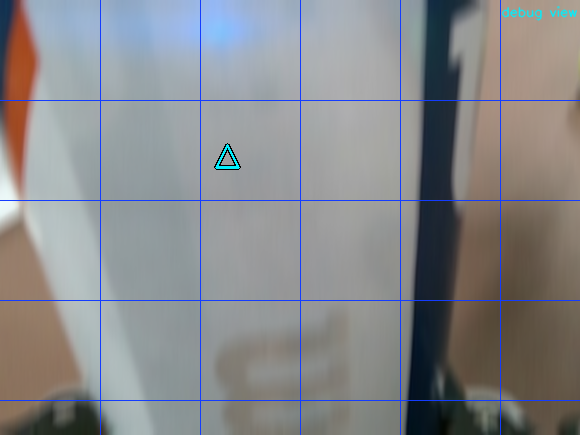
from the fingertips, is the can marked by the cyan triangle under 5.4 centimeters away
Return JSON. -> {"result": false}
